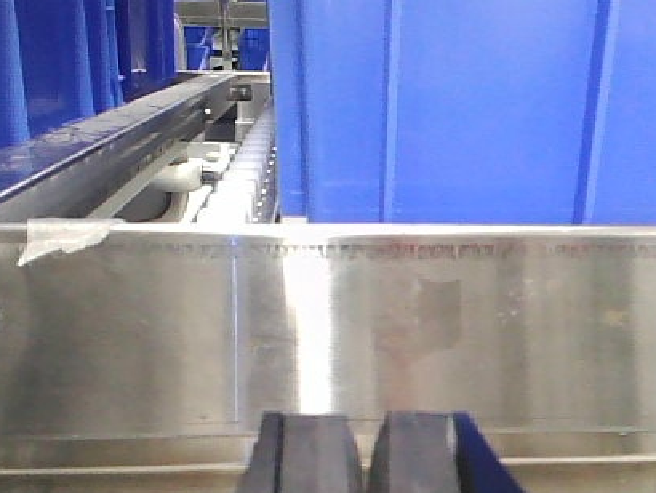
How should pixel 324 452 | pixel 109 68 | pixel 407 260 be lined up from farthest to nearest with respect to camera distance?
pixel 109 68
pixel 407 260
pixel 324 452

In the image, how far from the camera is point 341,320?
0.243 m

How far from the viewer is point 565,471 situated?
26.8 centimetres

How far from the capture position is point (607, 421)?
25.6 centimetres

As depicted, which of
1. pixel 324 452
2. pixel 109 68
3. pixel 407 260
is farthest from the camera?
pixel 109 68

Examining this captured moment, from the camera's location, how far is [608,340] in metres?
0.255

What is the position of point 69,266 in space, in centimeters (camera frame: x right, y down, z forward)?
(-7.4, 0.6, 23.3)

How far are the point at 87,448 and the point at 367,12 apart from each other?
0.532 ft

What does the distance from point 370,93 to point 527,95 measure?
5.1 cm

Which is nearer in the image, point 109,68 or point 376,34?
point 376,34

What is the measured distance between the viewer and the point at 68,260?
232 millimetres

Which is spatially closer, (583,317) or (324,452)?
(324,452)

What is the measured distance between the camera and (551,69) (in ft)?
0.830

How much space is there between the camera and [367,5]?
247 mm

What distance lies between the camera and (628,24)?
0.248 meters

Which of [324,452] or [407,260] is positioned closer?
[324,452]

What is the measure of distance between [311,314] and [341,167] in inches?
2.05

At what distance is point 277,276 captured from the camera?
0.238 meters

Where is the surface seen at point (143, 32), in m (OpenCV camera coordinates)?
(-0.185, -0.215, 0.816)

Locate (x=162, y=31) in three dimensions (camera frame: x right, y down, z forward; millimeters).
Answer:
(-184, -241, 905)

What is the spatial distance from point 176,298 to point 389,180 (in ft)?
0.253

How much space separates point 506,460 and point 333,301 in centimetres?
8.7

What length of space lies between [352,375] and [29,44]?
0.955 feet
